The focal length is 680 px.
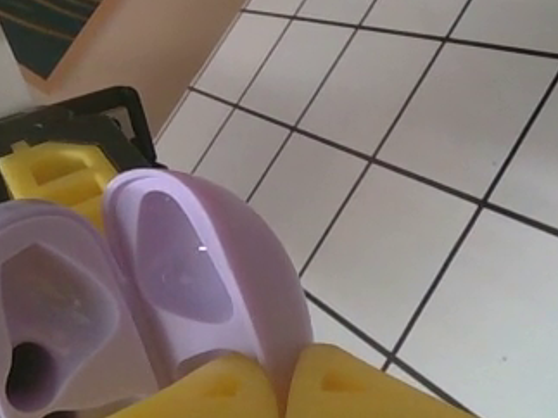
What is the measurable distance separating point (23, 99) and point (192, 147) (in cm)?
47.6

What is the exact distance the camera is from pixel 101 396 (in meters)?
0.096

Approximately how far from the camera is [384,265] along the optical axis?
42.1cm

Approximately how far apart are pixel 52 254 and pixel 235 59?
1.962 feet

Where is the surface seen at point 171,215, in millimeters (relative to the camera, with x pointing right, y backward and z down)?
(-14, -90, 1)

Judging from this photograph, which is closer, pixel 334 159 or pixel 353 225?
pixel 353 225

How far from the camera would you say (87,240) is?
9.5 centimetres

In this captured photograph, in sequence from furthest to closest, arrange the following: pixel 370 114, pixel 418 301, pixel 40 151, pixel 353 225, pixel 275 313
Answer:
1. pixel 370 114
2. pixel 353 225
3. pixel 418 301
4. pixel 40 151
5. pixel 275 313

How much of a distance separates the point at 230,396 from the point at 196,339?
15 millimetres

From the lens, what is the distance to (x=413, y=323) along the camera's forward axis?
387 mm

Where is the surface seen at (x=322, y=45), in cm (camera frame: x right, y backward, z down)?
(3.7, -57.7, -14.0)

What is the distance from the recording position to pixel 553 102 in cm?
38.6

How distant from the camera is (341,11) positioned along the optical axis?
0.580 meters

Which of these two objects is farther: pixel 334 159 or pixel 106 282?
pixel 334 159

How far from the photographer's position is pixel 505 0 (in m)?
0.450

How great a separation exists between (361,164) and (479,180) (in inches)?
3.81

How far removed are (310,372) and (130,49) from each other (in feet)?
2.289

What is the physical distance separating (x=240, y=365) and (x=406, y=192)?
14.08 inches

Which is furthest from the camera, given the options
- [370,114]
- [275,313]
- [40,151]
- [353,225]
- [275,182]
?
[275,182]

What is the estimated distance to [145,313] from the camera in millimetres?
98

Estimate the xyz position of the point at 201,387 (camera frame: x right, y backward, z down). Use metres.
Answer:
(-0.009, -0.081, 0.020)

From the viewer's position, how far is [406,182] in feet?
1.437

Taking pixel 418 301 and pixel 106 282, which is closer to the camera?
pixel 106 282
